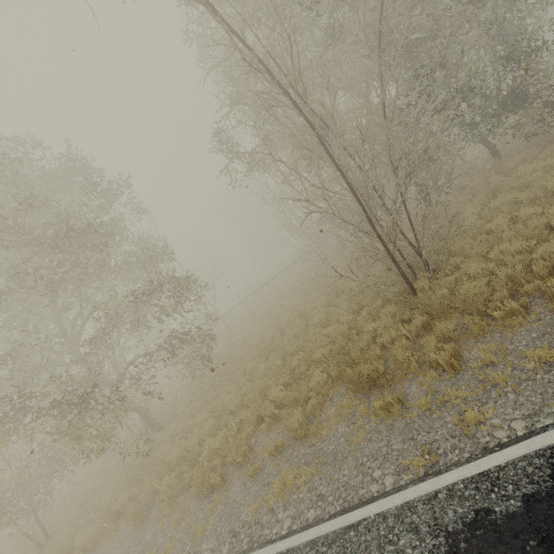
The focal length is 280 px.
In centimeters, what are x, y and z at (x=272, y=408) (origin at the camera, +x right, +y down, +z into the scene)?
(-14, 382, 806)

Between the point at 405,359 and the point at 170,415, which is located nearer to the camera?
the point at 405,359

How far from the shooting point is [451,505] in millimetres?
3387

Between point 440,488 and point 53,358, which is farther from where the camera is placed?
point 53,358

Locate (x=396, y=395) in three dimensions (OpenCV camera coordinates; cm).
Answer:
(246, 245, 573)

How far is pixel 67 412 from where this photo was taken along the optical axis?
8.51m

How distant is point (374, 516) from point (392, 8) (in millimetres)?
9624

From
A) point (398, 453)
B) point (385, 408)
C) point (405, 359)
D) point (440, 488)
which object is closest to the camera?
point (440, 488)

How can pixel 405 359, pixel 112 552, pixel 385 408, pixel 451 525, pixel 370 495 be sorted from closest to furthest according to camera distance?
pixel 451 525 → pixel 370 495 → pixel 385 408 → pixel 405 359 → pixel 112 552

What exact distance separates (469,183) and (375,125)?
414 inches

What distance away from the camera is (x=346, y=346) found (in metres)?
8.70

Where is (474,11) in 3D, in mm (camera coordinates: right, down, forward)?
(6321, -8478, 8852)

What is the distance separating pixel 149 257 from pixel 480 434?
12.0m

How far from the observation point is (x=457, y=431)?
4.28 m

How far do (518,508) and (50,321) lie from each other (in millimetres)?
17942

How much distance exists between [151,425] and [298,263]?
21.4 metres

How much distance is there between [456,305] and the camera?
621 centimetres

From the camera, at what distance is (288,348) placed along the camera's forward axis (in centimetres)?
1195

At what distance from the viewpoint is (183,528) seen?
657cm

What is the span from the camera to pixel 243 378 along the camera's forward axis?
12.1 m

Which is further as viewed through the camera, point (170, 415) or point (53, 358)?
point (170, 415)

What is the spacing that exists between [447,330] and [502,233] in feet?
15.6

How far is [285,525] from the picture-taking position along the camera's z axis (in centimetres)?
482
